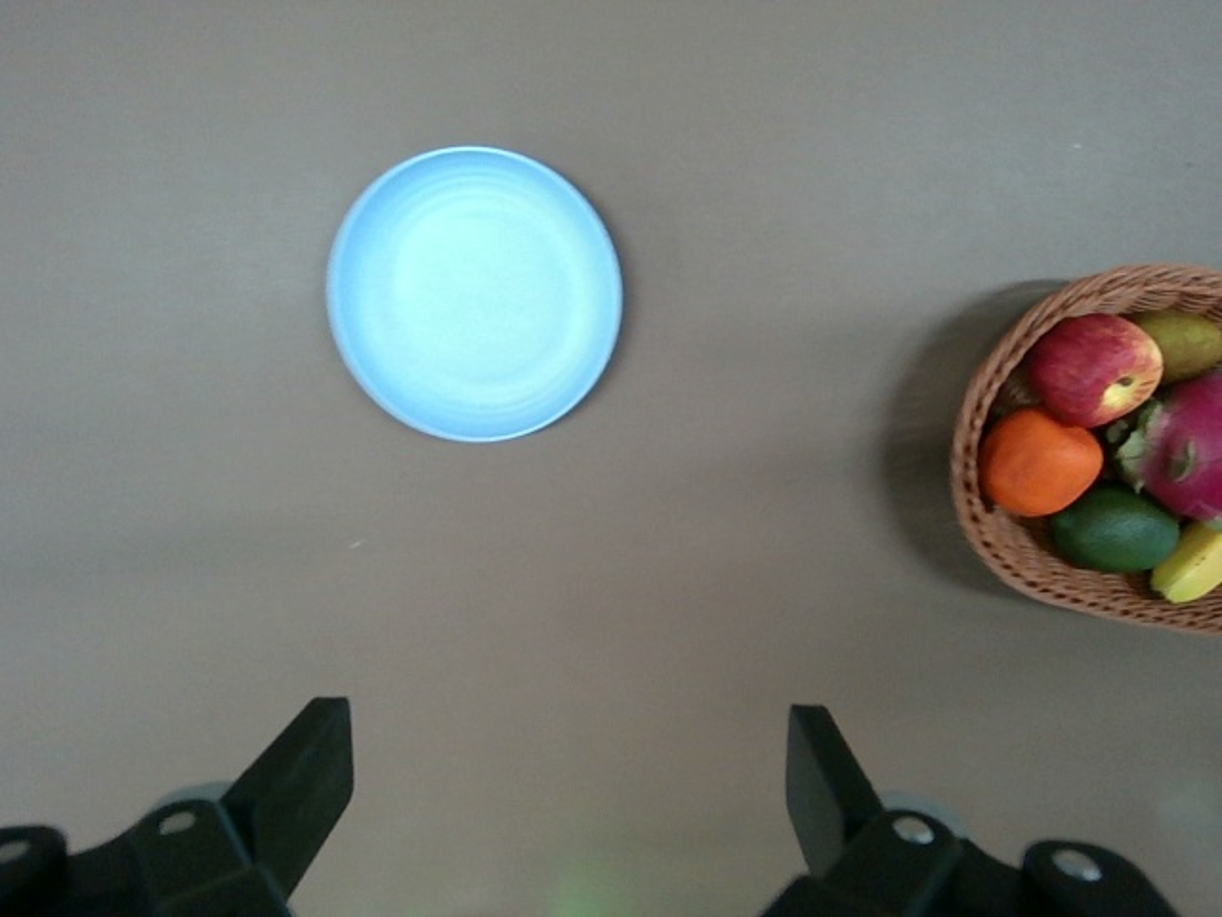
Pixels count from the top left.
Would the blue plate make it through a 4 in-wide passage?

no

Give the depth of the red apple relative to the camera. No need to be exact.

about 18 in

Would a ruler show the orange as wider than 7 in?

no

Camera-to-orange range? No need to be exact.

about 19 in

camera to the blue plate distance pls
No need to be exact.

about 21 in

